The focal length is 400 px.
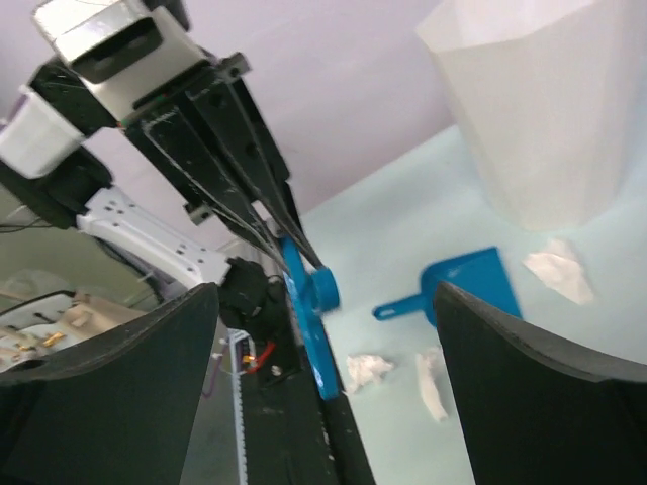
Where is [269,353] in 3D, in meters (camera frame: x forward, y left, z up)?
(0.613, 0.091, -0.167)

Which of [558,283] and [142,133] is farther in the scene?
[558,283]

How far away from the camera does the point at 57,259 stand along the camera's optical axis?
78.6cm

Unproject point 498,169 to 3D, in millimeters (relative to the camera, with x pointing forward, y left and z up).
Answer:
(484, -210, 94)

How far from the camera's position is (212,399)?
0.62 m

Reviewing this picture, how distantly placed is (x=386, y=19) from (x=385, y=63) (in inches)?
2.92

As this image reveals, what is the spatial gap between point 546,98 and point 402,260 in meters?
0.31

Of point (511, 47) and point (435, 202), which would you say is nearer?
point (511, 47)

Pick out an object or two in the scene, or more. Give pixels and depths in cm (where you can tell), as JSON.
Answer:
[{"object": "blue brush", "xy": [305, 323], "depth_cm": 25.0}, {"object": "blue dustpan", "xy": [469, 284]}, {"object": "tall white faceted bin", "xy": [546, 100], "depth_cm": 38.7}]

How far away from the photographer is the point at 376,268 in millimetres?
646

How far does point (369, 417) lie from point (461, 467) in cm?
11.9

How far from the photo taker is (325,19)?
689 millimetres

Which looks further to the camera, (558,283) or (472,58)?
(558,283)

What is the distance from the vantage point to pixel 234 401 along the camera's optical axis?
0.60 metres

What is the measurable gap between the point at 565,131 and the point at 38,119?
0.51m

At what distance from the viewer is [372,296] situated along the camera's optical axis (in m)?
0.61

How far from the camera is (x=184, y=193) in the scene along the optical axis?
0.27 metres

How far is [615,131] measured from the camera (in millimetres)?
426
